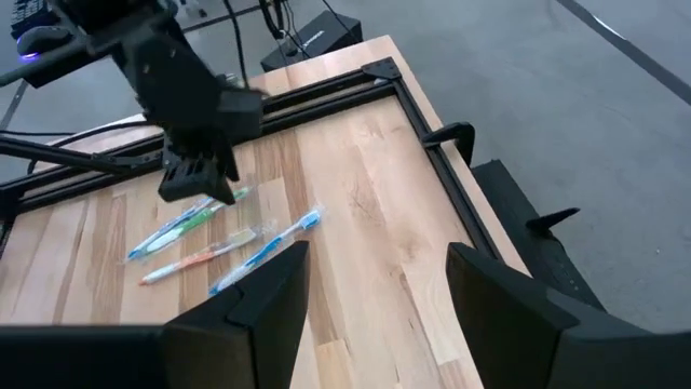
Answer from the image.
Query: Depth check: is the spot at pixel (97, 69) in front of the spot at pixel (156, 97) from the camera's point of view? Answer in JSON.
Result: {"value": false}
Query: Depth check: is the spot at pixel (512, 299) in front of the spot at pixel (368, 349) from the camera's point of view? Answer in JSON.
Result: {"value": true}
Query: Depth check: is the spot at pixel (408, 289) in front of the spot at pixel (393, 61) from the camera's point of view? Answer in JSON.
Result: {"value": true}
